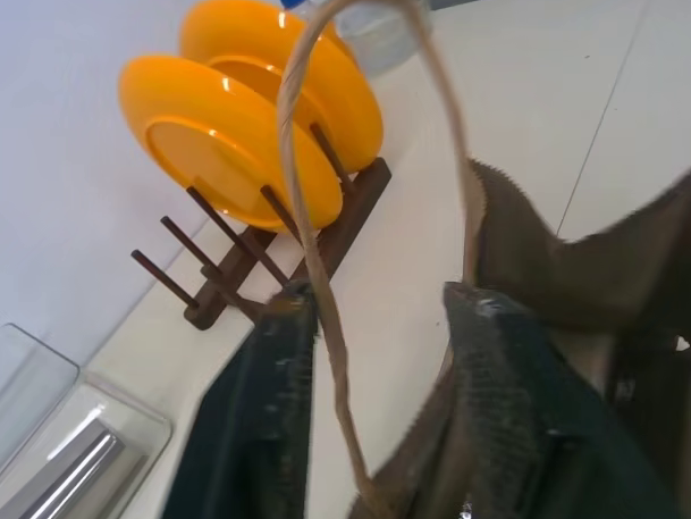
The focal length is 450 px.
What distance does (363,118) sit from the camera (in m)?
0.349

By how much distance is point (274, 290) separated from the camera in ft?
1.272

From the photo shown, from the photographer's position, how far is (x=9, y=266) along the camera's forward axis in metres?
0.416

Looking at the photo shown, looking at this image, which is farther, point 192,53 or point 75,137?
point 75,137

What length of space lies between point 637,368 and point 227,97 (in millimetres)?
274

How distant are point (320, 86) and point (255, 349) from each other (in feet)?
0.934

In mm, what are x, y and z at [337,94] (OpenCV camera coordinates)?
(-6, -121, 329)

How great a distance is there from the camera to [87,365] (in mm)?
459

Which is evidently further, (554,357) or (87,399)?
(87,399)

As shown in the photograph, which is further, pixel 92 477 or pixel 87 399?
pixel 87 399

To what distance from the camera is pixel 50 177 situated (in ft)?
1.381

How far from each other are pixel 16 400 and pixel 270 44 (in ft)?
1.366

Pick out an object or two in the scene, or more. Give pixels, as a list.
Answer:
- tan cord handle (289, 153)

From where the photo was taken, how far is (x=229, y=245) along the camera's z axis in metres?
0.463

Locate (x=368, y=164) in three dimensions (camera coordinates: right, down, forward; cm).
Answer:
(2.0, -8.5, 39.8)

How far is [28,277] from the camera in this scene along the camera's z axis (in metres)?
0.428

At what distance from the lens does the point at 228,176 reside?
0.340m

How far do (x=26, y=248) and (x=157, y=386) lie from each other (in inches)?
7.49
